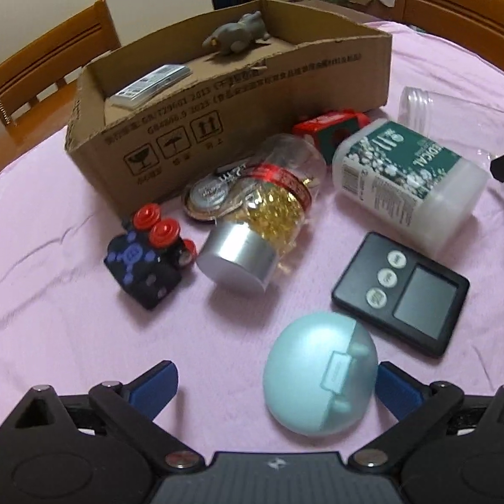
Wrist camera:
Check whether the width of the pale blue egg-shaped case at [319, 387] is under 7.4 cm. yes
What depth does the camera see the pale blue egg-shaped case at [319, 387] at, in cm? 12.8 cm
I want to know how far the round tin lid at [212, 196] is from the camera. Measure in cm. 20.1 cm
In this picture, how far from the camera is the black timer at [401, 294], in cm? 16.0 cm
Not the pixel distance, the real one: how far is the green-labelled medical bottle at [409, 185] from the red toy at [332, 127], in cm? 6.5 cm
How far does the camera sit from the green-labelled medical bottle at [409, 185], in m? 0.153 m
